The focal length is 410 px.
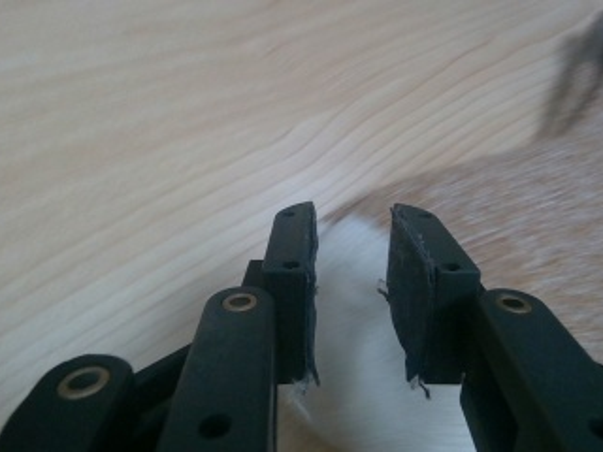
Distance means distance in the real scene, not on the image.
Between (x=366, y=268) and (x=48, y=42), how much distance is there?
7.05 inches

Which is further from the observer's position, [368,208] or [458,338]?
[368,208]

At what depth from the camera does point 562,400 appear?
50 mm

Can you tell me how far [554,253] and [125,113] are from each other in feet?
0.628

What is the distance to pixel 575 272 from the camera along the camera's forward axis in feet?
0.541

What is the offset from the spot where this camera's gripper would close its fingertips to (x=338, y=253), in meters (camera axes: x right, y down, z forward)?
(0.000, 0.002, 0.035)

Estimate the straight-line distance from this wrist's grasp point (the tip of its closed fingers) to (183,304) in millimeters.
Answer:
60

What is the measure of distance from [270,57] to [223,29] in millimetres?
32

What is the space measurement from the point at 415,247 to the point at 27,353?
0.378 ft

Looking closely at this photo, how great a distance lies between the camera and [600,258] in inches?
6.71

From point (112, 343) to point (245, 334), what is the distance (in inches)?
3.19

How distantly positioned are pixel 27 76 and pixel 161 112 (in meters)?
0.059

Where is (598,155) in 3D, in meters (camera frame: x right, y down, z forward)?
(0.151, -0.036, 0.201)

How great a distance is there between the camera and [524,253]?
0.546 ft

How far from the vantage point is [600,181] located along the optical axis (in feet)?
0.629

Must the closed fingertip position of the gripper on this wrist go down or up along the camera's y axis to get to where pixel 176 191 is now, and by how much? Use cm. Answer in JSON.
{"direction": "up", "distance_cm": 2.1}

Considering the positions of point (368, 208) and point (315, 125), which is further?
point (315, 125)

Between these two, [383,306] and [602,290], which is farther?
[602,290]

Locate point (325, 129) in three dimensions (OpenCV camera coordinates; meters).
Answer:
(0.011, -0.044, 0.187)

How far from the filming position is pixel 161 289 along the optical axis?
0.452ft

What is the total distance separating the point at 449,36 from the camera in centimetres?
24.4

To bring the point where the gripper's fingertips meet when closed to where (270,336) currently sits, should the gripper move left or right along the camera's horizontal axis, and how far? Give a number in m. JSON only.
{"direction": "left", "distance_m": 0.018}

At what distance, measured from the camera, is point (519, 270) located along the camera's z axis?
162mm

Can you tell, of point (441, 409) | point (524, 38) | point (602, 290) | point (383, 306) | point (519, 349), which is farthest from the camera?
point (524, 38)

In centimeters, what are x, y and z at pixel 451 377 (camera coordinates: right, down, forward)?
(3.0, 3.0, 8.0)

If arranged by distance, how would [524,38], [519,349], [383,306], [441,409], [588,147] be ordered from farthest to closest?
1. [524,38]
2. [588,147]
3. [383,306]
4. [441,409]
5. [519,349]

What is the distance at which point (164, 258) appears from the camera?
0.471 ft
